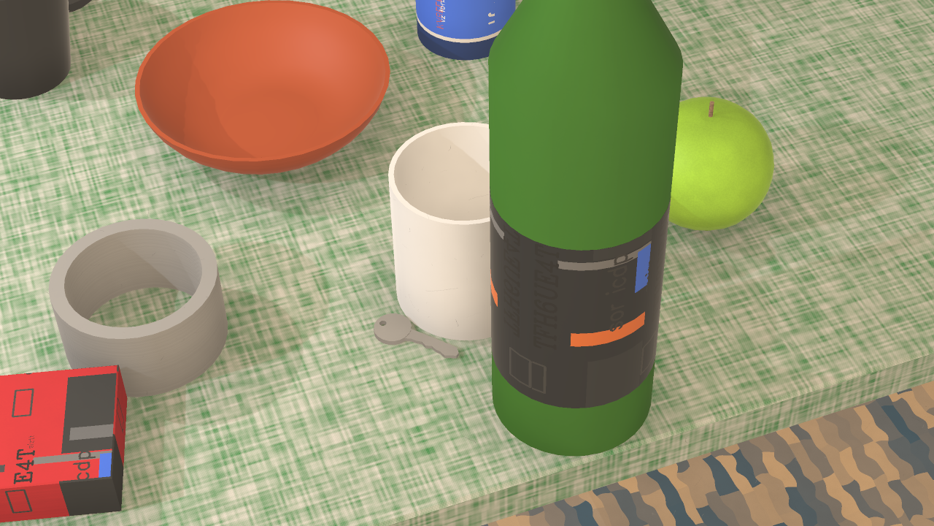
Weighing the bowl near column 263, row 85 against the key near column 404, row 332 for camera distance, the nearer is the key.
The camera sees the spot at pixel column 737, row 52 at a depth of 44.1 inches.
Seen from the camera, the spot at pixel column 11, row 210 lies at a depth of 40.2 inches.
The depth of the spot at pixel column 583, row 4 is 27.5 inches.
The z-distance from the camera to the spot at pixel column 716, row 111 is 37.8 inches.
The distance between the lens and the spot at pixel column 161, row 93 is 41.8 inches.
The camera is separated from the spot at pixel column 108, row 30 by 45.3 inches.
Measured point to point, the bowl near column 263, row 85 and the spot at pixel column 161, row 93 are 2.8 inches apart.
